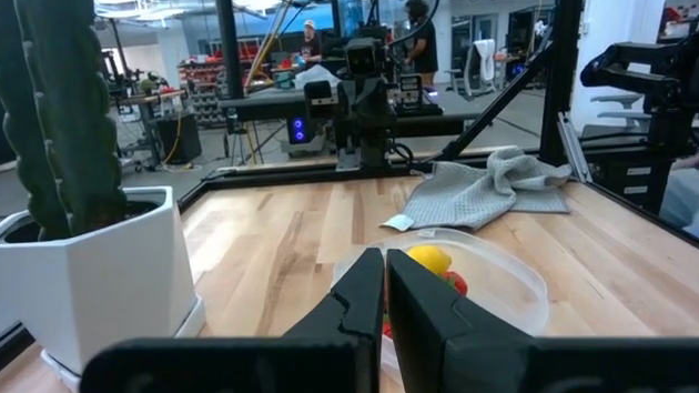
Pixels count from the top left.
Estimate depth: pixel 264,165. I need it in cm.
87.6 centimetres
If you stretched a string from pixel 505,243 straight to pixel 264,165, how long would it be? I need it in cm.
59.5 centimetres
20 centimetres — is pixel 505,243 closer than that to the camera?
no
